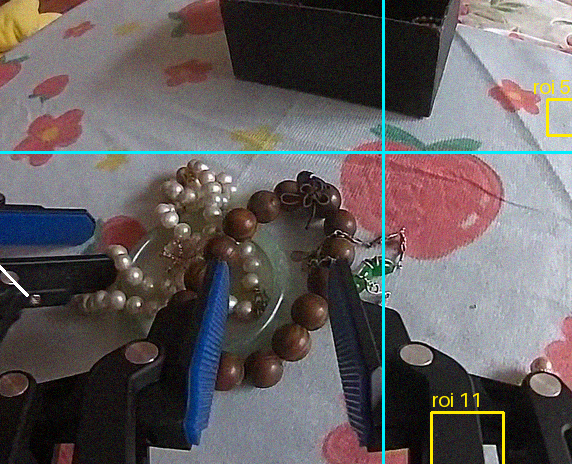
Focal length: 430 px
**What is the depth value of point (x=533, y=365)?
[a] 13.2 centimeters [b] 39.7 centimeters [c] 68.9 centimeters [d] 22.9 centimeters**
a

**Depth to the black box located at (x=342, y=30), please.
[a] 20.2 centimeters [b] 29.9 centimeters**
a

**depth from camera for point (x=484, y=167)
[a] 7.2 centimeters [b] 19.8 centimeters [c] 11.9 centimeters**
b

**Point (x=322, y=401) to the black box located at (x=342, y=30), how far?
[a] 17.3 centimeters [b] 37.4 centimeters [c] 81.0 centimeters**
a

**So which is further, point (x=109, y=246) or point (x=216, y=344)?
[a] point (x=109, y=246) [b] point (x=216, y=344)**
a

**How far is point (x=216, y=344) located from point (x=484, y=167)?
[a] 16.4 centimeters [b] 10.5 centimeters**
a

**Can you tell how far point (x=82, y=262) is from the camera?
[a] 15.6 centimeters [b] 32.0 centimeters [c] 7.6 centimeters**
a

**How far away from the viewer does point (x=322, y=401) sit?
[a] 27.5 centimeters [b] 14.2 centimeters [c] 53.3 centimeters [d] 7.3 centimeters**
b

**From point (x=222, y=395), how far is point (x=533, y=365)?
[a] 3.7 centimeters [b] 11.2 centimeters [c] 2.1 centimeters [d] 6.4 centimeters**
b

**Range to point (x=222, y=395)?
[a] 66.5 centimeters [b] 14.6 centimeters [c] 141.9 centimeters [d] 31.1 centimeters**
b

